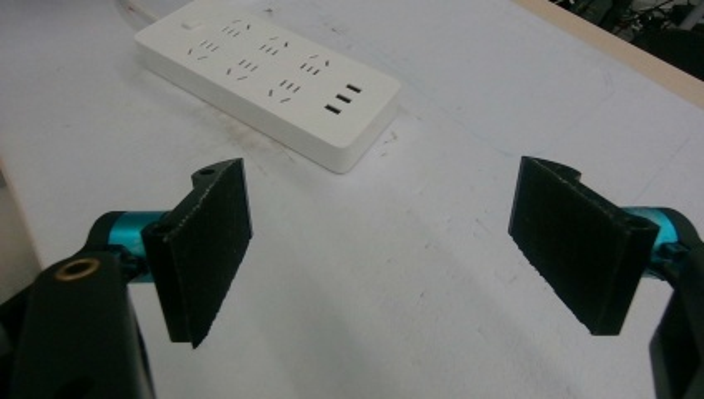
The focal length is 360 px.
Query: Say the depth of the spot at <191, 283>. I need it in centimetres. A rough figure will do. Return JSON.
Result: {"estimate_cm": 8}
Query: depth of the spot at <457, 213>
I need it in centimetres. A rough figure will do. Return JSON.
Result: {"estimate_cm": 25}
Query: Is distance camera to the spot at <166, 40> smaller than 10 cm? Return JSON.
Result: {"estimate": false}
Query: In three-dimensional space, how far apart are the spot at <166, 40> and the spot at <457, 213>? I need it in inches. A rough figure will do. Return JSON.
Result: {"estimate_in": 11}
